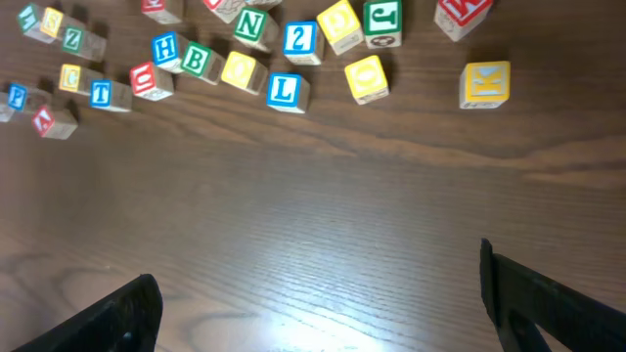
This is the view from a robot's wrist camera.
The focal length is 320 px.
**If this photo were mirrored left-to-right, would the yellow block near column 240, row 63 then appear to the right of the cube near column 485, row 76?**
yes

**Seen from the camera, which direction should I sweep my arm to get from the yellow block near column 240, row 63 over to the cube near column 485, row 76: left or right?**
right

